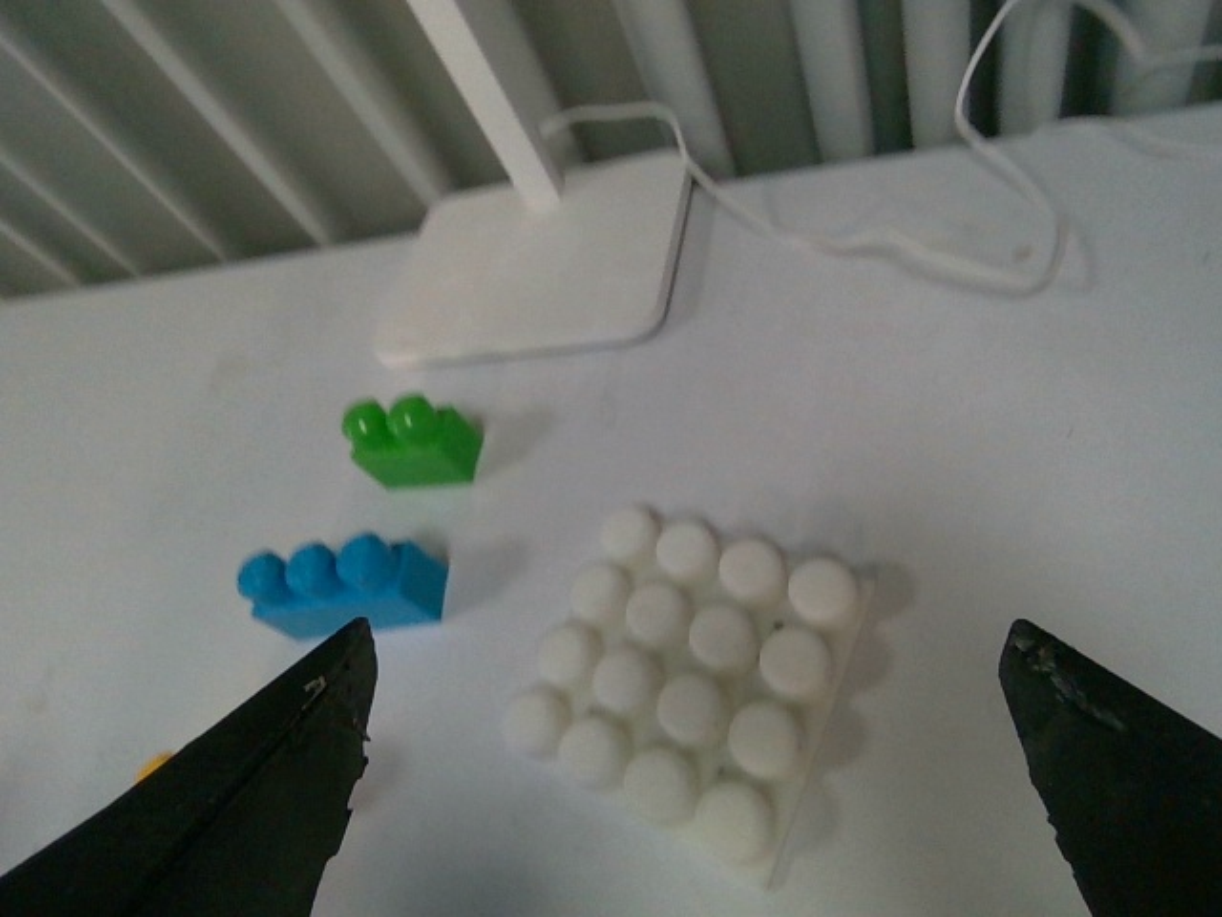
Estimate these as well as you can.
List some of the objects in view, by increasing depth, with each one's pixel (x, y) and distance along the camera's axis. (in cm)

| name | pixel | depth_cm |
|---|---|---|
| blue toy block | [317, 593] | 36.9 |
| white cable | [919, 256] | 41.3 |
| green toy block | [411, 444] | 41.9 |

